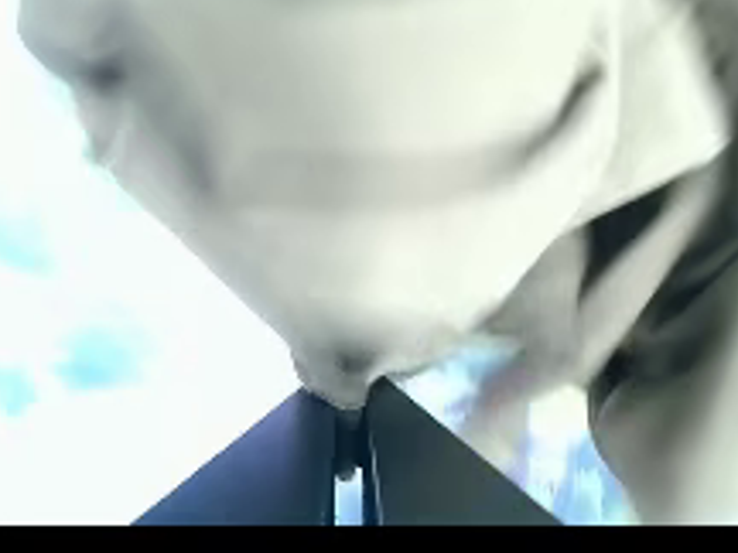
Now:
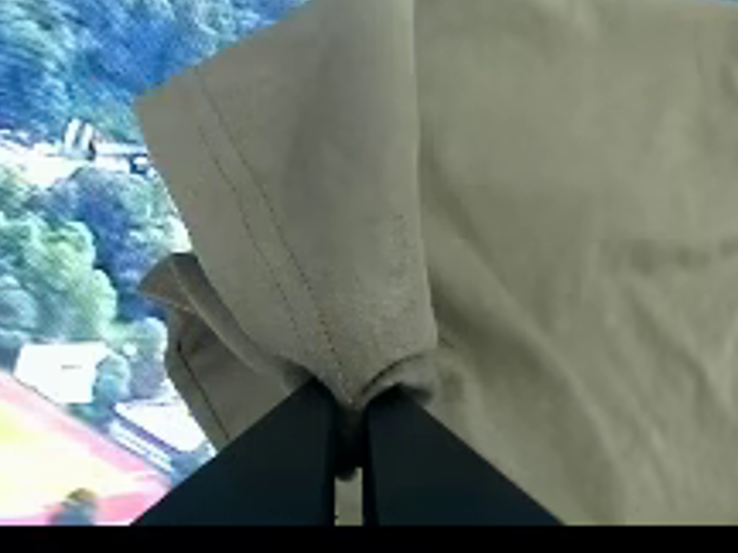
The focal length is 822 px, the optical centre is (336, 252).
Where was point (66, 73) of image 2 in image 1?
out of view
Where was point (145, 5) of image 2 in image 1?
out of view
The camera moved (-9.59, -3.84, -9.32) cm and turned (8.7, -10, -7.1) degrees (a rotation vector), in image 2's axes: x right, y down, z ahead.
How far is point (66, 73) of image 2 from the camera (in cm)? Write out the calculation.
In image 1: out of view, so can't triangulate
Depth ~ 25.0 cm
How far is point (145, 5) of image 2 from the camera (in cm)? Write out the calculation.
In image 1: out of view, so can't triangulate
Depth ~ 25.7 cm
